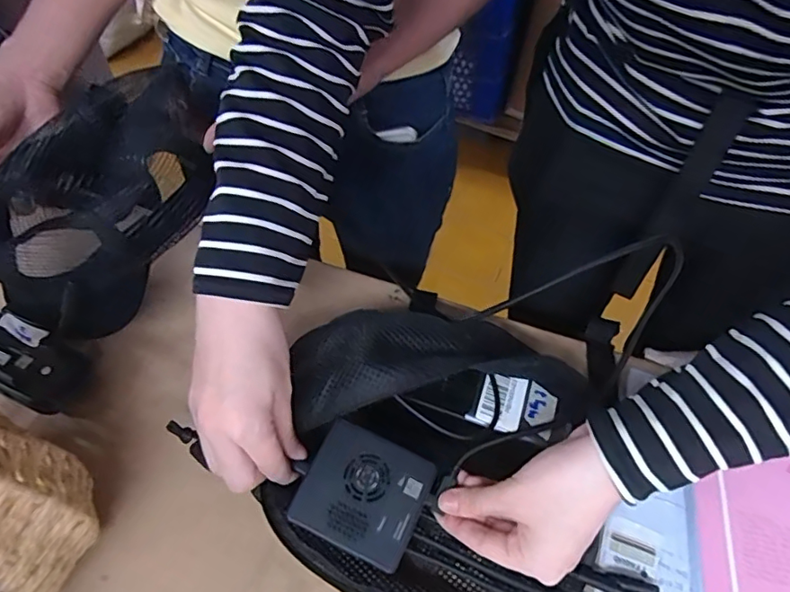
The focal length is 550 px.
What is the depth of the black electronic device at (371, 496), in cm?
34.8
